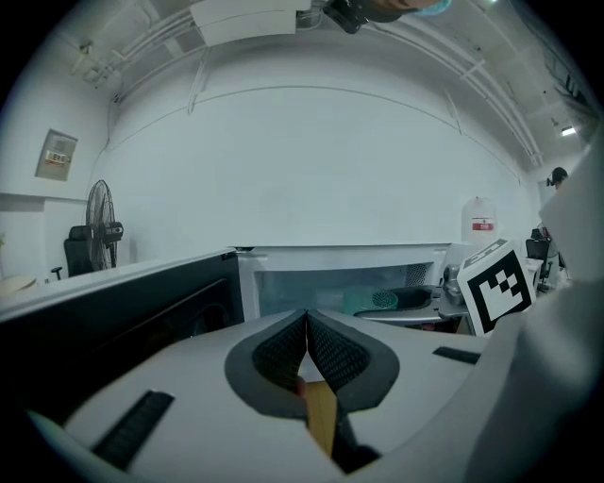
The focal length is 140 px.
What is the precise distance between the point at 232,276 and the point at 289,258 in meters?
0.064

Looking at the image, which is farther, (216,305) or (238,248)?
(238,248)

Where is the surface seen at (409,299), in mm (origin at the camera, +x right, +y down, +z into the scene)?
(159, 88, 176)

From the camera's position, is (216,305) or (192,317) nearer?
(192,317)

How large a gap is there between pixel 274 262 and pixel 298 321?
0.080 metres

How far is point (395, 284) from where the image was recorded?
0.905 ft

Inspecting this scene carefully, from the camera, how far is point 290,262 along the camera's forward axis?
0.533 ft

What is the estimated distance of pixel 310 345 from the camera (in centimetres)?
9.8

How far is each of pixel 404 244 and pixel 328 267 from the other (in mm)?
113

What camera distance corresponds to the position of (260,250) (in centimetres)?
15.8

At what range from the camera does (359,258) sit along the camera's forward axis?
169mm

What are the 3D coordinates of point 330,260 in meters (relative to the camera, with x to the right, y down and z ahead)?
(0.033, 0.024, 0.166)

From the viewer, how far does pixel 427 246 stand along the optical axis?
0.179 meters

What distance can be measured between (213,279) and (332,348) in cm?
10.3

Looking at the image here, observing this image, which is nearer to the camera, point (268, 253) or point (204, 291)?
point (204, 291)

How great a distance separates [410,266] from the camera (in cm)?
23.6

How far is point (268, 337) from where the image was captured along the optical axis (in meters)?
0.068

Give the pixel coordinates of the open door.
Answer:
(124, 311)
